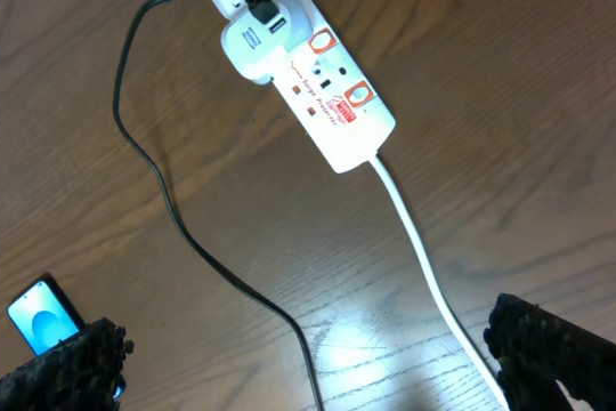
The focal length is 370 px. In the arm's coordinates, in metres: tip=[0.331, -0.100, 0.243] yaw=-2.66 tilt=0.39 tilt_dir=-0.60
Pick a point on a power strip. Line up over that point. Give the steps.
Power strip: pixel (324, 87)
Going straight down, the gripper lands at: (344, 220)
Error right in the picture ≈ -0.017 m
Error up in the picture ≈ 0.115 m
Picture right, in the arm's axes = (cos(yaw), sin(yaw)) = (cos(-2.66), sin(-2.66)) = (-0.886, -0.463)
Picture up, in the arm's axes = (-sin(yaw), cos(yaw)) = (0.463, -0.886)
Move = error right × picture right + error up × picture up = -0.017 × (-0.886, -0.463) + 0.115 × (0.463, -0.886) = (0.068, -0.094) m
Target = tip + move = (0.331, -0.100) + (0.068, -0.094) = (0.399, -0.194) m
Distance to move = √(0.068² + (-0.094)²) = 0.116 m
Lined up before moving (within 0.02 m)? 0.116 ≥ 0.02, so no
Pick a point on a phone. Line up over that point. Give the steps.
Phone: pixel (46, 319)
Going straight down, the gripper lands at: (344, 220)
Error right in the picture ≈ -0.330 m
Error up in the picture ≈ -0.123 m
Picture right, in the arm's axes = (cos(yaw), sin(yaw)) = (cos(-2.66), sin(-2.66)) = (-0.886, -0.463)
Picture up, in the arm's axes = (-sin(yaw), cos(yaw)) = (0.463, -0.886)
Move = error right × picture right + error up × picture up = -0.330 × (-0.886, -0.463) + (-0.123) × (0.463, -0.886) = (0.235, 0.262) m
Target = tip + move = (0.331, -0.100) + (0.235, 0.262) = (0.566, 0.162) m
Distance to move = √(0.235² + 0.262²) = 0.352 m
Lined up before moving (within 0.02 m)? 0.352 ≥ 0.02, so no
